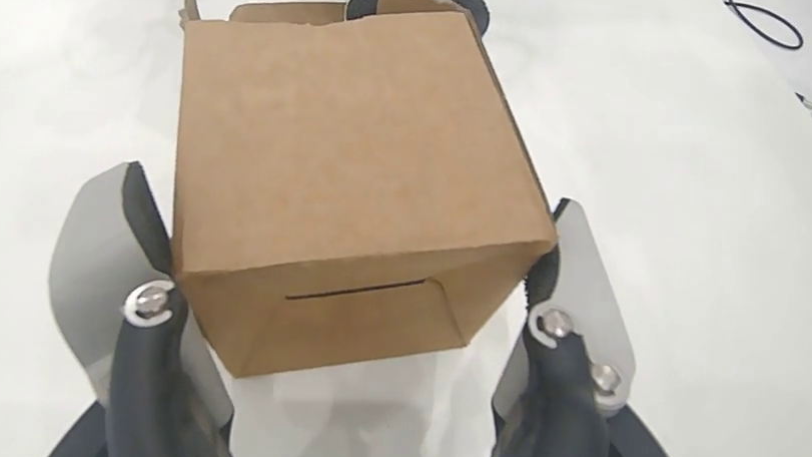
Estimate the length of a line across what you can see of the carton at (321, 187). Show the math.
Physical span ≈ 8.1 cm
Opposite edges: (175, 204), (532, 163)
Span in the image = √((532 - 175)² + (204 - 163)²) = 359 px
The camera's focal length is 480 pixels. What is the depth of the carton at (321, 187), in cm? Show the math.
Distance = focal length · physical span / span in the image = 480 · 8.1 / 359 = 10.8 cm
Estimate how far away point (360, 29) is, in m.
0.134
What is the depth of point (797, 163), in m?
0.225
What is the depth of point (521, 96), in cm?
23.9
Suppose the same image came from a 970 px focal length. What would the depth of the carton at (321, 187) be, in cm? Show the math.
Distance = focal length · physical span / span in the image = 970 · 8.1 / 359 = 21.9 cm
